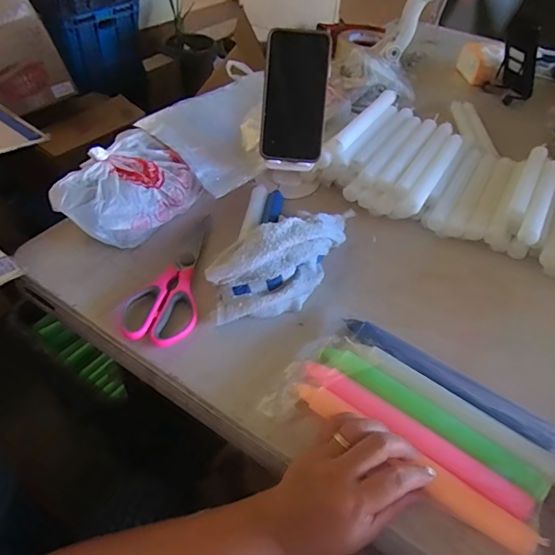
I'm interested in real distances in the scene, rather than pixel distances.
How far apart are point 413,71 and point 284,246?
2.574 feet

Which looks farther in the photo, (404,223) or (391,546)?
(404,223)

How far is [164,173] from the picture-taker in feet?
1.788

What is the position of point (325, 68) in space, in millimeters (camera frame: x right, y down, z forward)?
(61, -267, 559)

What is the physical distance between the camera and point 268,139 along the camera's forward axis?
1.916 feet

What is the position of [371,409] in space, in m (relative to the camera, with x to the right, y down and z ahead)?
(0.085, 0.119, 0.397)

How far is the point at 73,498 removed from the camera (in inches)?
34.20

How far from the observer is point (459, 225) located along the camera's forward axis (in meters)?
0.557

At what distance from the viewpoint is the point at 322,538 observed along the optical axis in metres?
0.314

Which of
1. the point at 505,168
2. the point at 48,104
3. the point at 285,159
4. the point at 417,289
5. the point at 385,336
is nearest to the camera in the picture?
the point at 385,336

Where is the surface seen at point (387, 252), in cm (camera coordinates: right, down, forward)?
(14.1, -3.3, 56.3)

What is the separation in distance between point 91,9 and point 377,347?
199.4 cm

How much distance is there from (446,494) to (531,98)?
3.033 ft

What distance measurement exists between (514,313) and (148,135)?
1.607ft

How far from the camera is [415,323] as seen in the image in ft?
1.611

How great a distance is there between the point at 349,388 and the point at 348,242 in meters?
0.219

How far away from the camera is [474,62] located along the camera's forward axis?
0.969 m

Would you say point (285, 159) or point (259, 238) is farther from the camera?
point (285, 159)

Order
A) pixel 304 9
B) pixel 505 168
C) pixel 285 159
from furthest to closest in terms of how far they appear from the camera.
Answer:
pixel 304 9 > pixel 505 168 > pixel 285 159

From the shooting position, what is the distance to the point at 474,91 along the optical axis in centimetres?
97.0

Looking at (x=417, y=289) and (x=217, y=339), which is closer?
(x=217, y=339)

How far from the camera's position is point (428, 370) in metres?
0.405

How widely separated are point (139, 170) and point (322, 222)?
9.24 inches
